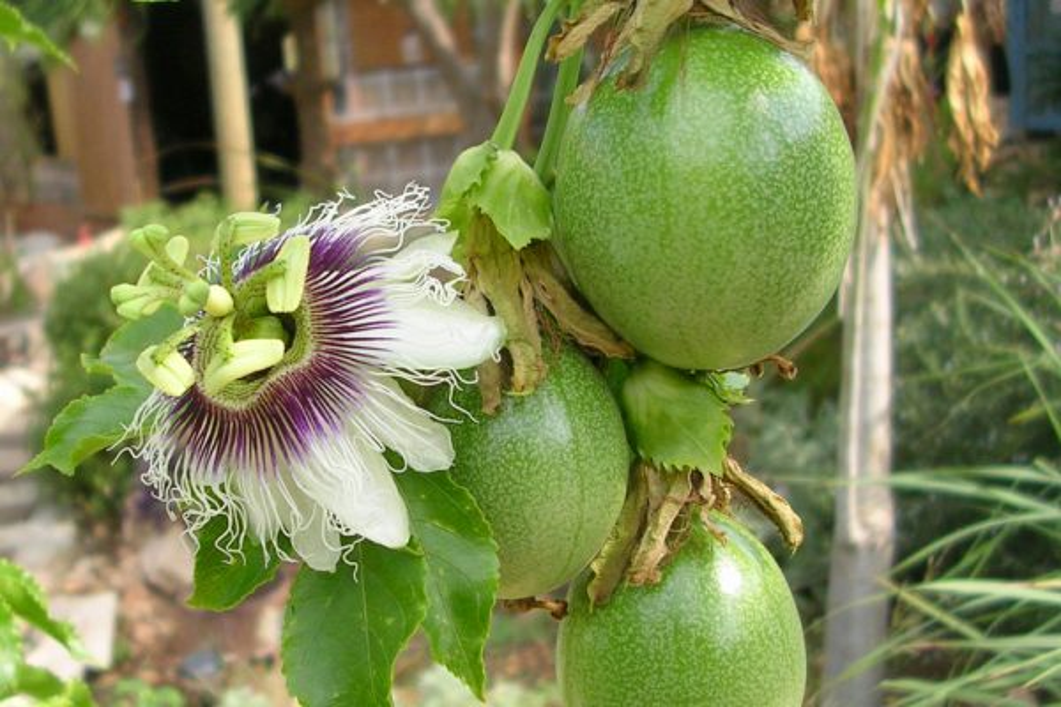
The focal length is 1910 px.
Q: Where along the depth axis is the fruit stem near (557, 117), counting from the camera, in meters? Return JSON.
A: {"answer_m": 0.36}
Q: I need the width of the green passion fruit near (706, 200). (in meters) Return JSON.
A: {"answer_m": 0.05}
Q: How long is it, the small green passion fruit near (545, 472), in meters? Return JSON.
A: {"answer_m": 0.05}
